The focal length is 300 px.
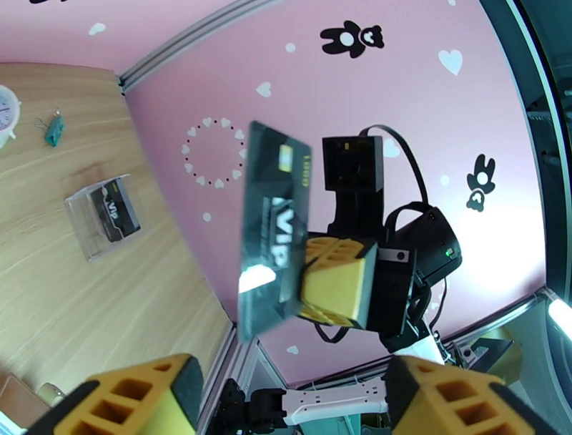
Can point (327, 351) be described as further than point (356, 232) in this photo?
Yes

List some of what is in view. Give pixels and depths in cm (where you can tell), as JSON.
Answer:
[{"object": "white clock", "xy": [4, 107]}, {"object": "see-through pouch", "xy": [107, 214]}, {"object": "teal clip", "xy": [53, 129], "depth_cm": 34.3}]

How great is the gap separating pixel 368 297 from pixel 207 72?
2.104 feet

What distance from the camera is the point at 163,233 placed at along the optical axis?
59.8 centimetres

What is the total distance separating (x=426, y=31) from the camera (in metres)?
0.537

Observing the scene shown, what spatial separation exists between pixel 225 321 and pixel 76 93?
2.054 ft

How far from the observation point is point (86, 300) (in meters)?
0.348

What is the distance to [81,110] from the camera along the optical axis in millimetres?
435

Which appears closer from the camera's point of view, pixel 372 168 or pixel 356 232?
pixel 372 168

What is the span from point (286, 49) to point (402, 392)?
26.83 inches

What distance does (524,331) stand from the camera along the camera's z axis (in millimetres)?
1554

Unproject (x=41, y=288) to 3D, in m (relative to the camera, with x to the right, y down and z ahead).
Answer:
(-0.324, 0.083, 0.274)

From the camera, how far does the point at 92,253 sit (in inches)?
15.43

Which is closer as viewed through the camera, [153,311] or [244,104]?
[153,311]

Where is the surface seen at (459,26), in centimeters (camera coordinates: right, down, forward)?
(42.3, -49.3, 51.8)

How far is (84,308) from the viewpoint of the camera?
0.338m

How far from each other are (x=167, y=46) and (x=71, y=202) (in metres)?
0.444

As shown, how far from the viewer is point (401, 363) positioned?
0.082 meters
